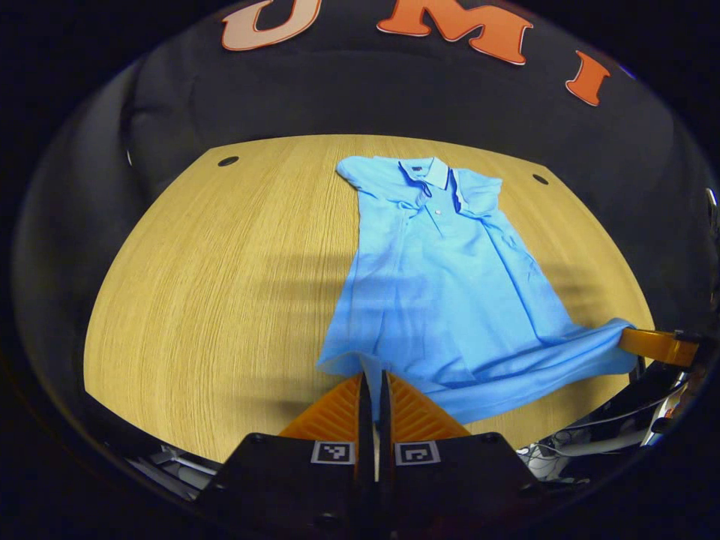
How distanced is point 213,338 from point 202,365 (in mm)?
39

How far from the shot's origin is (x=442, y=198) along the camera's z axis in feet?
1.301

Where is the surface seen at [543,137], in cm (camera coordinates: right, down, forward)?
(57.1, -48.5, 47.5)

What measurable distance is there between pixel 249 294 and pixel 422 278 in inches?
8.25

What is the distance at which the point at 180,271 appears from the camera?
0.932 ft

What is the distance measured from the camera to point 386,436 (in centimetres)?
7.2

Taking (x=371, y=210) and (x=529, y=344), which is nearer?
(x=529, y=344)

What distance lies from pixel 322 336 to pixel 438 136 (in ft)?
2.179

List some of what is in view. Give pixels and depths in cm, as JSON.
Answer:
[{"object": "wooden table", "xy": [216, 285], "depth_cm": 27.3}, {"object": "light blue polo shirt", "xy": [442, 285], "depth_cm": 27.2}]

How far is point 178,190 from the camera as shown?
0.430 metres

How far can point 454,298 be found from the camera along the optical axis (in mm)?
261

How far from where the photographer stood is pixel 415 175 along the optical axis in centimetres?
41.4

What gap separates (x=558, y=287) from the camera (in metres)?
0.278

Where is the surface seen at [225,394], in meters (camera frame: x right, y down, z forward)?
(-0.141, 0.144, 0.188)

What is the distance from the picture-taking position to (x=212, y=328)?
235 millimetres

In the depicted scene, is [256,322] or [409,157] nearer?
[256,322]

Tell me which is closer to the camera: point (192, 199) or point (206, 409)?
point (206, 409)

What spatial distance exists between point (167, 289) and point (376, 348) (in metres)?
0.302
